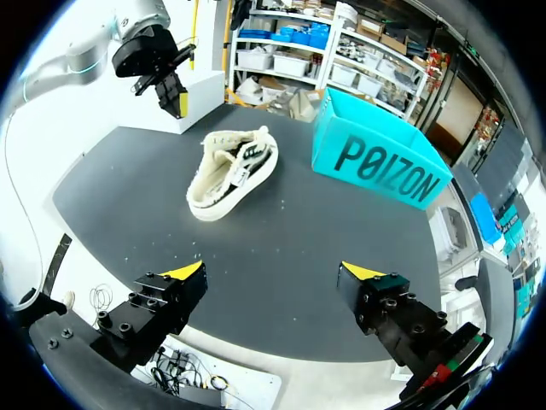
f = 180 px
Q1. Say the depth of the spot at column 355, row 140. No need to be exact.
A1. 34 cm

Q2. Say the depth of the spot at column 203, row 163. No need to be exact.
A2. 31 cm

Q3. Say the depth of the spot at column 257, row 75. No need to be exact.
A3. 215 cm

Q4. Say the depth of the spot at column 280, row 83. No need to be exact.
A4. 206 cm

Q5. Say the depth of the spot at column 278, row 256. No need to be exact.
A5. 29 cm

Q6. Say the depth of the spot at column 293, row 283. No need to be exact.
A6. 26 cm

